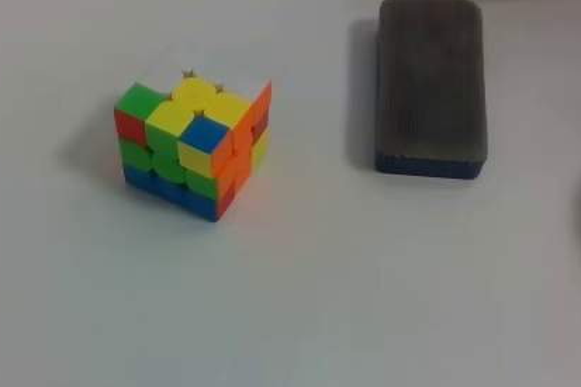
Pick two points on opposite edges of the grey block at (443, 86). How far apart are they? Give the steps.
Real size ≈ 4.3 cm
Endpoints: (376, 86), (484, 86)
Size in the image = 484 - 376 = 108 px
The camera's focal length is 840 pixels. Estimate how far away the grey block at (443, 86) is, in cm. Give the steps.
Depth = focal length * real size / size in the image = 840 * 4.3 / 108 = 33.4 cm
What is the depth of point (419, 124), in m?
0.335
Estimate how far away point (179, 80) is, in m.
0.310
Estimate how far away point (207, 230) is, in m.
0.319
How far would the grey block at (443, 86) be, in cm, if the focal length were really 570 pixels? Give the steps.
Depth = focal length * real size / size in the image = 570 * 4.3 / 108 = 22.7 cm
